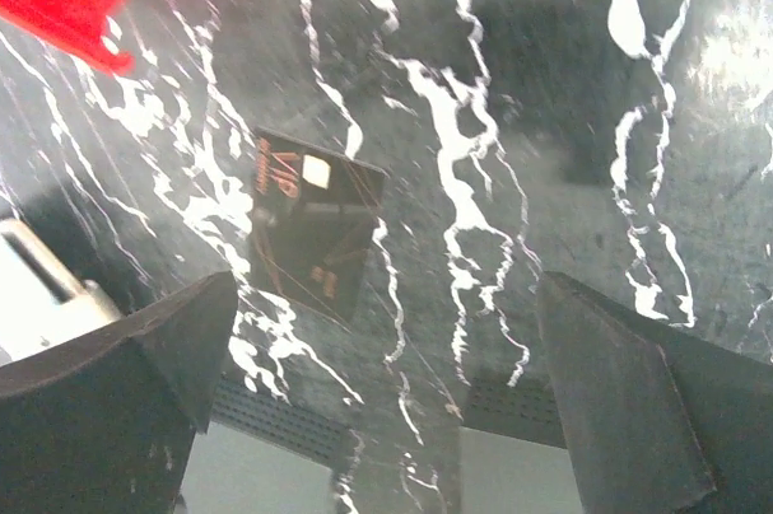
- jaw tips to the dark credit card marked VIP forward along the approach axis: 6 centimetres.
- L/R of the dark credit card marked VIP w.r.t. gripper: Left.
